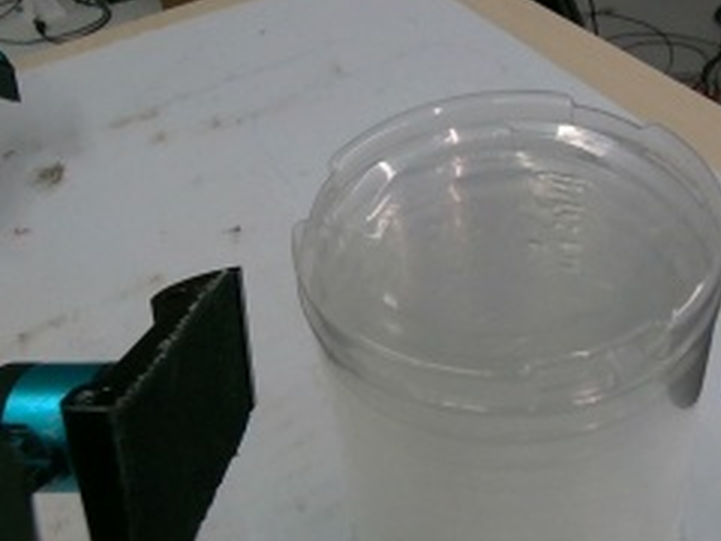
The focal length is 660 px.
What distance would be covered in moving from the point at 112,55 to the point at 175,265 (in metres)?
0.287

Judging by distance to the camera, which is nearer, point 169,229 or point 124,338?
point 124,338

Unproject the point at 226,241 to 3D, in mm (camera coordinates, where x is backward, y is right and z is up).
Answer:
(-369, -73, 16)

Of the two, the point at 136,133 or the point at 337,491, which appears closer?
the point at 337,491

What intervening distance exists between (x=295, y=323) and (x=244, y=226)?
84 mm

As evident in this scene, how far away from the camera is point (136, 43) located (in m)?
0.574

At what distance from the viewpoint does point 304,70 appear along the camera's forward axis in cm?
49.4

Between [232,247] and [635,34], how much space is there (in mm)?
1758

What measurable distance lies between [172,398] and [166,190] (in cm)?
35.7

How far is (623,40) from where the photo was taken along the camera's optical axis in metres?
1.759

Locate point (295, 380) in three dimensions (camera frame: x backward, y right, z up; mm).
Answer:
(-294, -28, -49)

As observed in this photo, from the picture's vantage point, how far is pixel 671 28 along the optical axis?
1.760 metres

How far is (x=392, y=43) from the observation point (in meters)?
0.503

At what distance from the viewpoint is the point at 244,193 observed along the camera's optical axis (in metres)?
0.398

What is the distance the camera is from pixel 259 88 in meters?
0.485

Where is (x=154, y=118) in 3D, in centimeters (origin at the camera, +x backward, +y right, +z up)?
(-47.8, -14.4, 10.8)

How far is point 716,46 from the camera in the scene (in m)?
1.659

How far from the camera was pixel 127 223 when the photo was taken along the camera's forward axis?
0.397 metres

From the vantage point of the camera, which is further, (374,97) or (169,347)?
(374,97)

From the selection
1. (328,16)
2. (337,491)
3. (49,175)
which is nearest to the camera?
(337,491)

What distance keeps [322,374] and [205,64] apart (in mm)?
329

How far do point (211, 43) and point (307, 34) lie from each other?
0.265 feet

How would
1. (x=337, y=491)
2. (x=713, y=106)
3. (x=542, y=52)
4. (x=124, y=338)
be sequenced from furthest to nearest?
(x=542, y=52) → (x=713, y=106) → (x=124, y=338) → (x=337, y=491)
